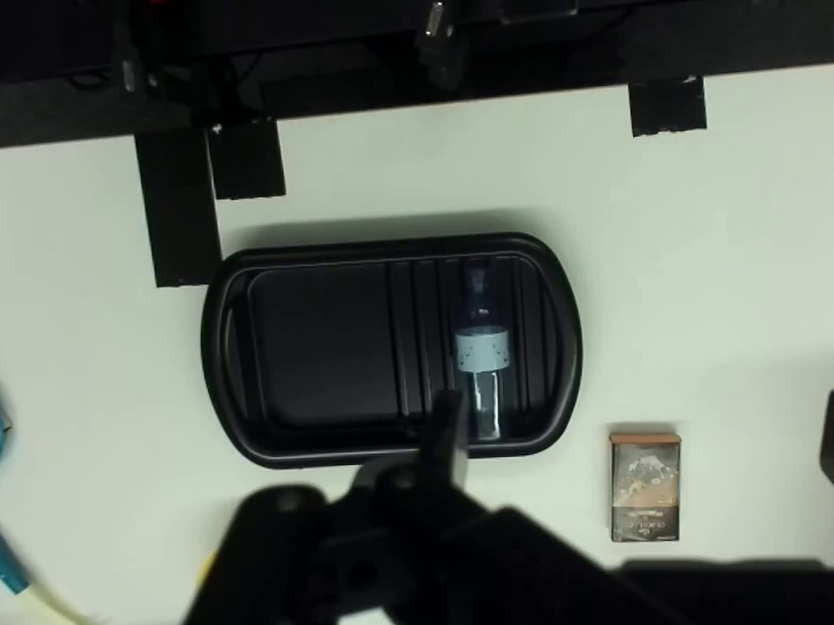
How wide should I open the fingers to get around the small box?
Around 4.9 centimeters.
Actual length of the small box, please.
Around 8.1 centimeters.
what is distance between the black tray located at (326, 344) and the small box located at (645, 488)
Around 25.1 centimeters.
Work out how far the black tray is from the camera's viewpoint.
Around 47.6 centimeters.
